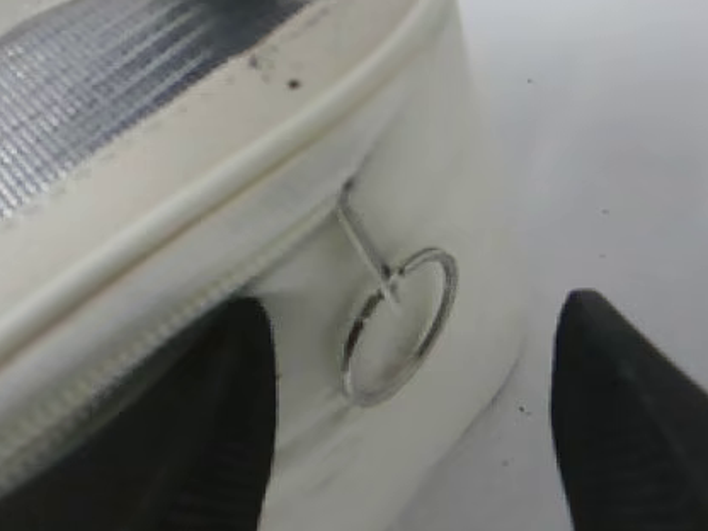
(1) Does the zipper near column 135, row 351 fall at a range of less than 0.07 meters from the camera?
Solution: No
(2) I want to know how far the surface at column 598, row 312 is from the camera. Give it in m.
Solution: Approximately 0.108 meters.
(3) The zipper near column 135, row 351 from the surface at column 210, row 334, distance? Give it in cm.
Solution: Looks like 0.9 centimeters.
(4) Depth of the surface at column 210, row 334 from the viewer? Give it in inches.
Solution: Approximately 4.2 inches.
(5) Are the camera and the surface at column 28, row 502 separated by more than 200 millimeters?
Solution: No
